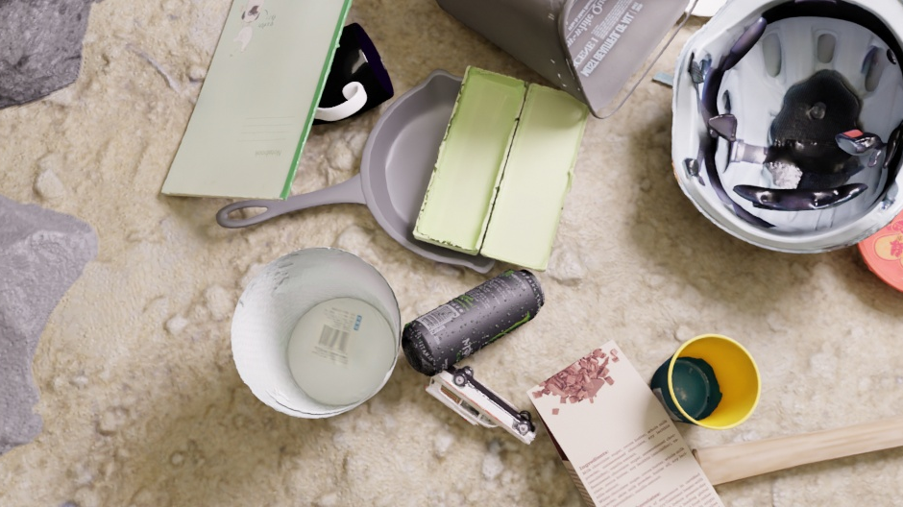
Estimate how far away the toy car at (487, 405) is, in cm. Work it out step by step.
Opposite edges: (438, 373), (532, 442)
True span ≈ 10.8 cm
Span in the image = sqrt((532 - 438)^2 + (442 - 373)^2) = 117 px
Focal length ≈ 880 px
Distance from the camera = focal length * true span / span in the image = 880 * 10.8 / 117 = 81.2 cm
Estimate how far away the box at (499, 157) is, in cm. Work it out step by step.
Opposite edges: (523, 81), (473, 255)
True span ≈ 17.8 cm
Span in the image = sqrt((523 - 473)^2 + (255 - 81)^2) = 181 px
Distance from the camera = focal length * true span / span in the image = 880 * 17.8 / 181 = 86.5 cm
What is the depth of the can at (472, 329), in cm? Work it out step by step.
Opposite edges: (405, 358), (540, 285)
True span ≈ 14.1 cm
Span in the image = sqrt((540 - 405)^2 + (358 - 285)^2) = 153 px
Distance from the camera = focal length * true span / span in the image = 880 * 14.1 / 153 = 81.1 cm
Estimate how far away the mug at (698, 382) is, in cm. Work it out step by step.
Opposite edges: (649, 384), (760, 384)
True span ≈ 9.9 cm
Span in the image = 760 - 649 = 111 px
Distance from the camera = focal length * true span / span in the image = 880 * 9.9 / 111 = 78.5 cm
